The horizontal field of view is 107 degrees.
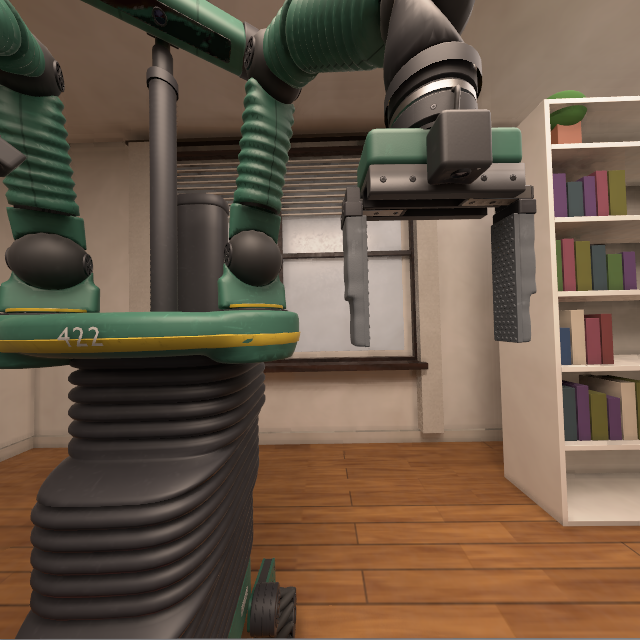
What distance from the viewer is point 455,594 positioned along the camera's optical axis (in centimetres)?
83.4

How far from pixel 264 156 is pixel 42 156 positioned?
374 mm

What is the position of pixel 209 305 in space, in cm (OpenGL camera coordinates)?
(-29.6, 3.9, -62.8)

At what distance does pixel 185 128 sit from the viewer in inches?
75.30

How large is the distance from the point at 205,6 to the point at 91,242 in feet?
7.61

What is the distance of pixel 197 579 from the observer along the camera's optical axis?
367 millimetres

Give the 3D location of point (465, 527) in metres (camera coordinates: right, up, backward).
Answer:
(0.686, -0.979, -1.105)

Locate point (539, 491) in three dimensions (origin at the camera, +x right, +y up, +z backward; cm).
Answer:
(114.1, -89.2, -121.8)

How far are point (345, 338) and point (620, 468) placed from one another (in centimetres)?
186.7

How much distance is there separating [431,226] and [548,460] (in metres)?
1.60

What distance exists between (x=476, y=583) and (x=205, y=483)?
3.756 ft

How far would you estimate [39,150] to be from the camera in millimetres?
387

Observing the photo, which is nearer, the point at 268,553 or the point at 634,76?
the point at 268,553

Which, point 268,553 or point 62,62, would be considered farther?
point 62,62

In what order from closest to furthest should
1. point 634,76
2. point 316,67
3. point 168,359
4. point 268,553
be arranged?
point 316,67 → point 168,359 → point 268,553 → point 634,76

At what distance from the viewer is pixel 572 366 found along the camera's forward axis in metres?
1.12

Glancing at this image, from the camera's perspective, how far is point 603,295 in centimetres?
112.0

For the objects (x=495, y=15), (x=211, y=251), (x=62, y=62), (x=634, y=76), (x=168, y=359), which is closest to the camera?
(x=168, y=359)

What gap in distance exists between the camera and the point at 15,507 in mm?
1294

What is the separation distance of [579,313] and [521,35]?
1611 millimetres

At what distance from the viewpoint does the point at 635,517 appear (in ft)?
3.64

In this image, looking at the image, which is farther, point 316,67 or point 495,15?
point 495,15

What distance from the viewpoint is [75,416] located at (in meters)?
0.41
